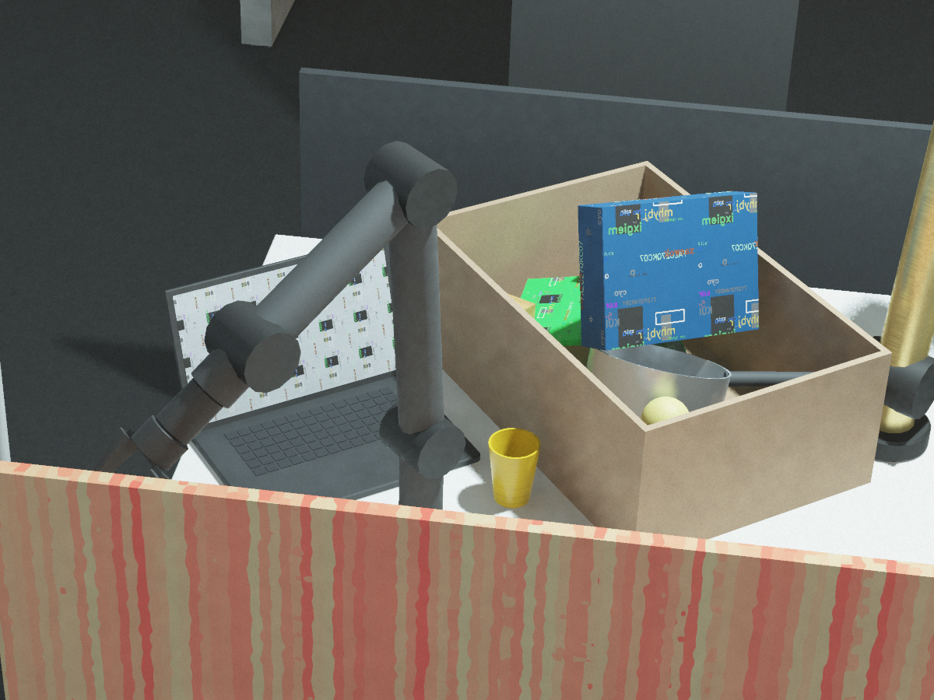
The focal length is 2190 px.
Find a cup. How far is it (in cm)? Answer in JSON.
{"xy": [513, 465], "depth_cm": 296.2}
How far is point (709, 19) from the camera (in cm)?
419.0
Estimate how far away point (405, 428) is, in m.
2.774
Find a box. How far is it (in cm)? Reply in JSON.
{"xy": [668, 269], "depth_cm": 303.7}
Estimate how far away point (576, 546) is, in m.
2.181
